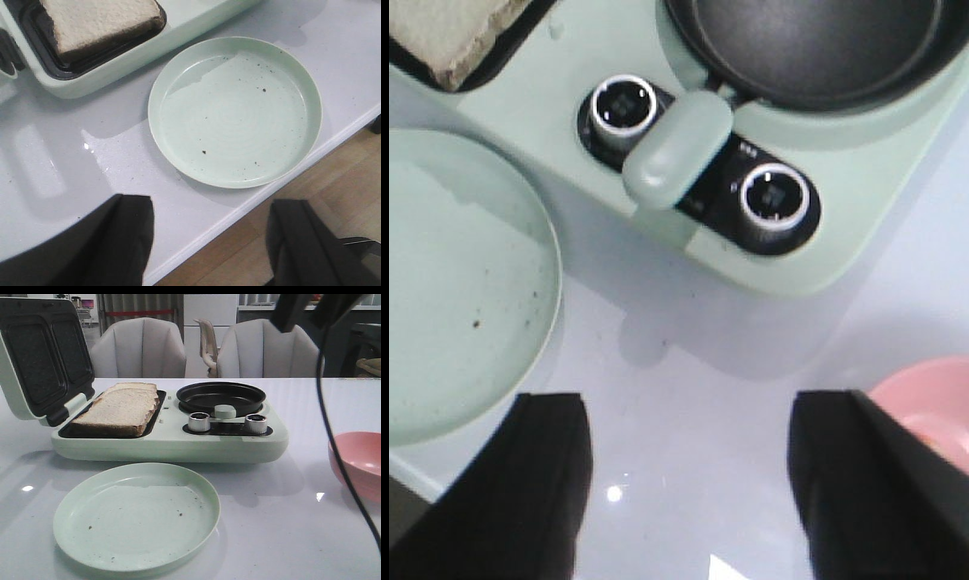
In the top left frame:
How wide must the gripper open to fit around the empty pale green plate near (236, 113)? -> 18.4 centimeters
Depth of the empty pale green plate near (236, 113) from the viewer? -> 36.3 centimeters
